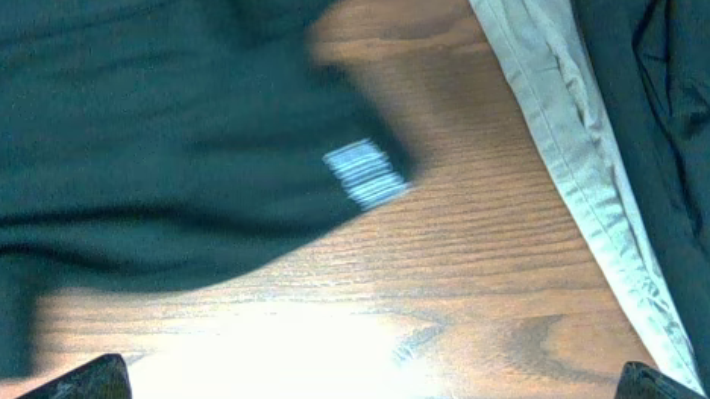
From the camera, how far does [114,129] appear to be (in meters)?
0.345

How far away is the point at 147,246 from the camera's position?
334mm

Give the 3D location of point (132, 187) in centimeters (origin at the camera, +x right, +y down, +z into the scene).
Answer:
(-15.1, -0.8, 34.0)

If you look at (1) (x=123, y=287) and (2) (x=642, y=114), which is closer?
(2) (x=642, y=114)

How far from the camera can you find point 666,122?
0.981 ft

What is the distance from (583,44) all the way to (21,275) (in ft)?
1.322

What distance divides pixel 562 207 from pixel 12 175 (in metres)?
0.373

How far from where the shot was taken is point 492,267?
0.316m

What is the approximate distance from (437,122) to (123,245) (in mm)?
227

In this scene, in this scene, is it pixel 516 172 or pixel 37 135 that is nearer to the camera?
pixel 516 172

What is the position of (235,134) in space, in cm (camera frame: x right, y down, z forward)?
(-8.0, -4.4, 33.9)

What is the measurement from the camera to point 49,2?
1.173 feet

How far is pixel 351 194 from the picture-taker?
32.8 cm

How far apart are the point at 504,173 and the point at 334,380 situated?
17.5cm

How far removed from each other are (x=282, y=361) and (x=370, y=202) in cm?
11.9

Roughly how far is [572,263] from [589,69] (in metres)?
0.124

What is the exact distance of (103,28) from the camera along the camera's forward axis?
0.353 metres

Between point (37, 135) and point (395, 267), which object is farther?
point (37, 135)

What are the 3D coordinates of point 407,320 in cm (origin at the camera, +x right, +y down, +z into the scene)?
(3.4, 7.9, 31.6)

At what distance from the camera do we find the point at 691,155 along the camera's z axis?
28.9cm

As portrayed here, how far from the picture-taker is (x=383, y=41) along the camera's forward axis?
0.338 meters
